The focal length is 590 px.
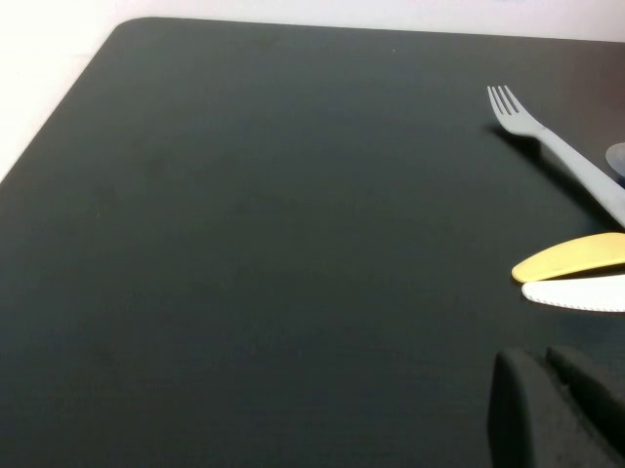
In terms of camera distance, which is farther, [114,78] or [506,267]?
[114,78]

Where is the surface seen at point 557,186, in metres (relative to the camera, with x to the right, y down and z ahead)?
(0.158, -0.035, 0.377)

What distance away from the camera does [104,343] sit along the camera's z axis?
0.274 metres

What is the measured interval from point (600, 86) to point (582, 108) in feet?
0.160

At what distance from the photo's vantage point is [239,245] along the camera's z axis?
1.074 ft

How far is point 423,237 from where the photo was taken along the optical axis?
33.6 centimetres

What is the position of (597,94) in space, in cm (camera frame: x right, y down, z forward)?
(23.0, -11.9, 47.6)

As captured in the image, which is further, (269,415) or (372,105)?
(372,105)

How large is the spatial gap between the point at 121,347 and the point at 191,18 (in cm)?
40.8

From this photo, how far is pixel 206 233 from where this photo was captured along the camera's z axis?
0.334 meters

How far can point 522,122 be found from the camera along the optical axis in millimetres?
430

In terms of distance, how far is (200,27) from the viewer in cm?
56.1

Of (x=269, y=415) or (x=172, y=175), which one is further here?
(x=172, y=175)

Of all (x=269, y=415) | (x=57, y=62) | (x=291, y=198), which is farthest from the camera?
(x=57, y=62)

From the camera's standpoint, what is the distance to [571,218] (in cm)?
35.2

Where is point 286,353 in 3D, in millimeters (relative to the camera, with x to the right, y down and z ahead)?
(-10, 52, 272)

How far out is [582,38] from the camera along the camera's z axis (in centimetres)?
58.6

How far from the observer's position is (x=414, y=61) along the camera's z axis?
515 millimetres

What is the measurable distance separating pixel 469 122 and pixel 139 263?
10.30 inches

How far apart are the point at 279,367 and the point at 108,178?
182mm

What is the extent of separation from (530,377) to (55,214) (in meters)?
0.310

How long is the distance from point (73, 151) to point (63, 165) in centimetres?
1.6

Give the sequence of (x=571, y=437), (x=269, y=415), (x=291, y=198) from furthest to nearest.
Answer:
1. (x=291, y=198)
2. (x=269, y=415)
3. (x=571, y=437)
